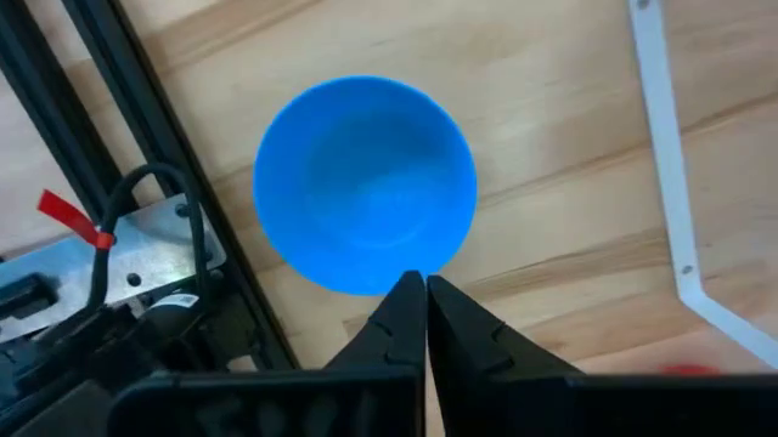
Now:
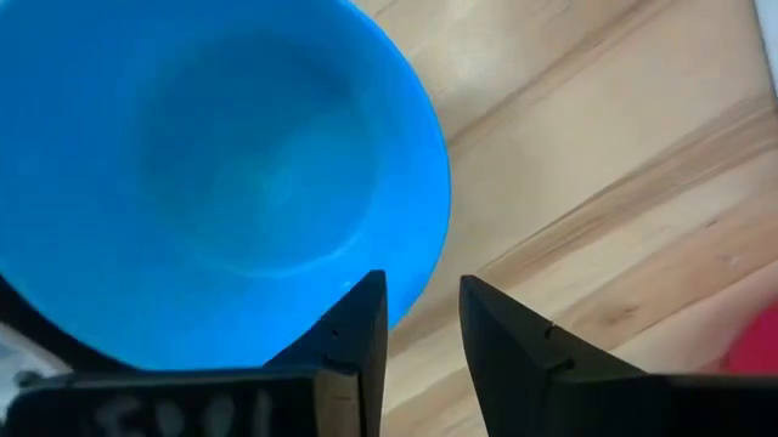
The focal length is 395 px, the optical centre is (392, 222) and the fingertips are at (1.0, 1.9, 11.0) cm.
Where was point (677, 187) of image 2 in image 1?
[605, 269]
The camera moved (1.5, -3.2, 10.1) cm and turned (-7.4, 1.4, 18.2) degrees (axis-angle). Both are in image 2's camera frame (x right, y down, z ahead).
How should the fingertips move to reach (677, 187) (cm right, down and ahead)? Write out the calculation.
Match in image 1: (605, 269)
Lens distortion: small
Without the rotation = (605, 269) rotated by (7.4, -1.4, -18.2) degrees = (590, 152)
Shift in x = 590 - 677 = -87 px
Pixels from centre = 590 - 392 = 198 px
Depth = (focal length * move right - pixels from centre * move ahead) / shift = (395 * 1.5 - 198 * 10.1) / (-87) = (592.5 - 1999.8) / (-87) = -1407.3 / (-87) = 16.2 cm
Right of the camera: about 11.9 cm
Down from the camera: about -1.5 cm
From the fingertips = (right, down, depth) - fingertips = (11.9, -1.5, 16.2) - (1.0, 1.9, 11.0) = (10.9, -3.4, 5.2) cm
Would closing now pinch that exact spot? no
